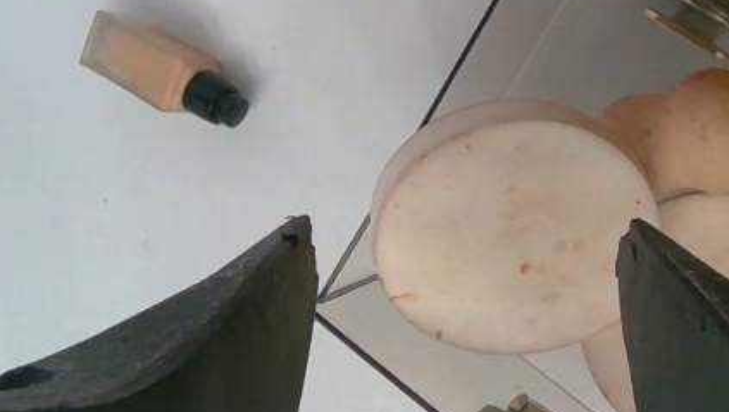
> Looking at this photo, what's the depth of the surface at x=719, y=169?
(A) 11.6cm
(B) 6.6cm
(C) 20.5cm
(C) 20.5cm
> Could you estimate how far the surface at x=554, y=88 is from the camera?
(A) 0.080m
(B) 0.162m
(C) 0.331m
(C) 0.331m
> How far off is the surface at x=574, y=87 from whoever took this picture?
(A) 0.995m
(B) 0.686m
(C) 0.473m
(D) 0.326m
(D) 0.326m
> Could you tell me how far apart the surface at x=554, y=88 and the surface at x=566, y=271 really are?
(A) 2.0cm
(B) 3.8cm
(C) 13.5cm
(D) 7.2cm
(C) 13.5cm
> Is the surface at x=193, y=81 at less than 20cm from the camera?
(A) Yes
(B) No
(B) No
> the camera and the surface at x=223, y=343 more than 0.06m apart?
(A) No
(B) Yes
(B) Yes
